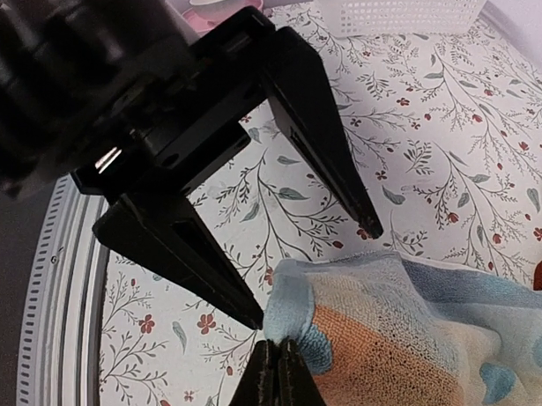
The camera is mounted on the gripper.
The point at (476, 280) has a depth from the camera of 0.21 m.
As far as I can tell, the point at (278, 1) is 0.59 m from the camera.
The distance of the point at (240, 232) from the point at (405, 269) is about 0.16 m.
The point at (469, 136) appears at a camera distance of 0.31 m.
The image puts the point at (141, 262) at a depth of 0.11 m.
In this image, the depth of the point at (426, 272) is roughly 0.24 m.
